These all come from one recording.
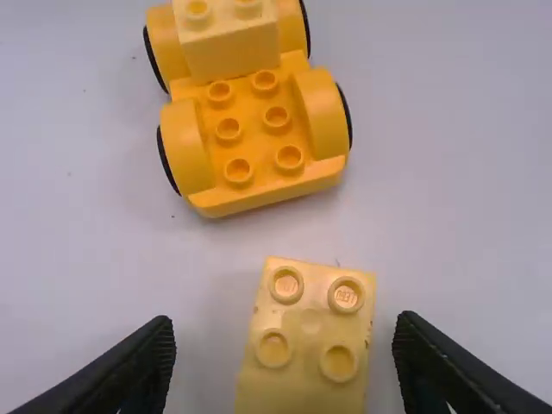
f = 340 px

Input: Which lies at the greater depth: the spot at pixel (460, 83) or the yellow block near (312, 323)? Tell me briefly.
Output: The spot at pixel (460, 83).
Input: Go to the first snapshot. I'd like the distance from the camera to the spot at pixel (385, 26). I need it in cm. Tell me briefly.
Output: The depth is 15.5 centimeters.
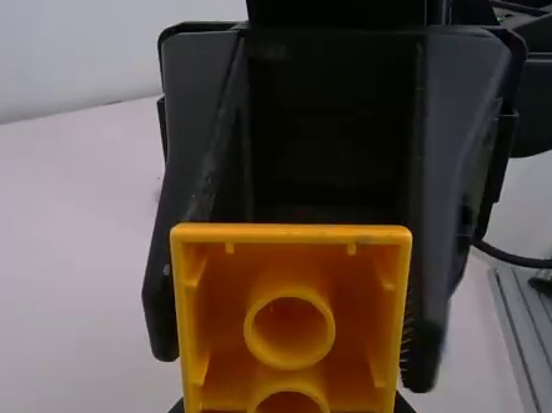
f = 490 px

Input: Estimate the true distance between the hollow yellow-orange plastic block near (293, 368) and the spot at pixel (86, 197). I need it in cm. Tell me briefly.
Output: The distance is about 47.7 centimeters.
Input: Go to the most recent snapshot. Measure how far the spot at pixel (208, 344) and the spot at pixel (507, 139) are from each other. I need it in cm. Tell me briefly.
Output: About 11.3 centimeters.
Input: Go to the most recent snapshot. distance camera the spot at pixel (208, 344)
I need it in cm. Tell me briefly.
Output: About 7.3 centimeters.
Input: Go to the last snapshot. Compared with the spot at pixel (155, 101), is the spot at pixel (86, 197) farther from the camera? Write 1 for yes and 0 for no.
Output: 0
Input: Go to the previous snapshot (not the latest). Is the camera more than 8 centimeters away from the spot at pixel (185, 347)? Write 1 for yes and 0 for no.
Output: 1
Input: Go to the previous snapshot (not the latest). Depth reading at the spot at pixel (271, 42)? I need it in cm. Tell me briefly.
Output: That's 11.0 centimeters.
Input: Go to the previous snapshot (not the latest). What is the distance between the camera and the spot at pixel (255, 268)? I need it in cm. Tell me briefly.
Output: Depth: 11.5 centimeters.
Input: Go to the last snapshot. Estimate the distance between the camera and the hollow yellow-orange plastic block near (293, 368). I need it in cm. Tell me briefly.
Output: Close to 6.8 centimeters.
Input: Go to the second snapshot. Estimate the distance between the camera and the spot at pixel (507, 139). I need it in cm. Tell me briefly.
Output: Somewhere near 14.3 centimeters.
